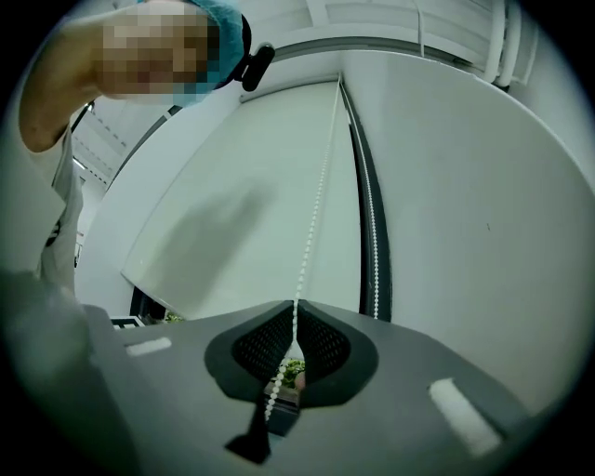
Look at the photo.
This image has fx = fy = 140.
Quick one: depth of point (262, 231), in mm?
300

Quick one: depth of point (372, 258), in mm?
215

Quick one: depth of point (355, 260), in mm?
251

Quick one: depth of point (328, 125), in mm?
430

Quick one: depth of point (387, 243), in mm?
217

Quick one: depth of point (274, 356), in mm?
60

